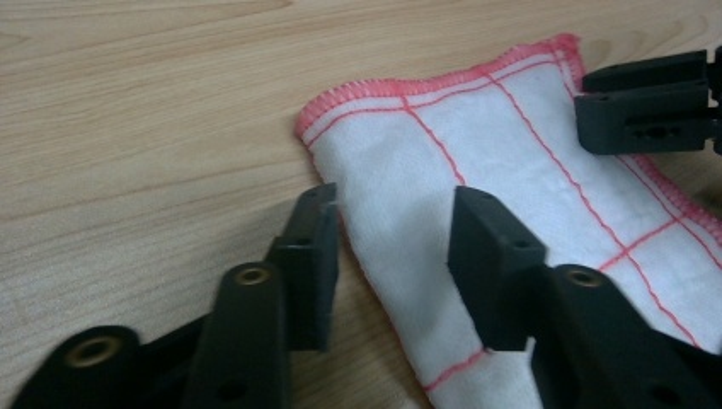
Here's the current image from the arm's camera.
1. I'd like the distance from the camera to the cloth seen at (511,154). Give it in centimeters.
12.5 centimeters
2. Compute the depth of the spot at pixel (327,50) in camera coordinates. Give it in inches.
5.8 inches
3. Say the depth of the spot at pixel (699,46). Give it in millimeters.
230 millimeters
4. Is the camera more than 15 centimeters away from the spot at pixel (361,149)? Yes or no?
no
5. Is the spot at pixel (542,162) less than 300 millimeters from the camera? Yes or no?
yes
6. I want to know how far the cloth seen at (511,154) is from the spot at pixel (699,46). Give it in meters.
0.209 meters
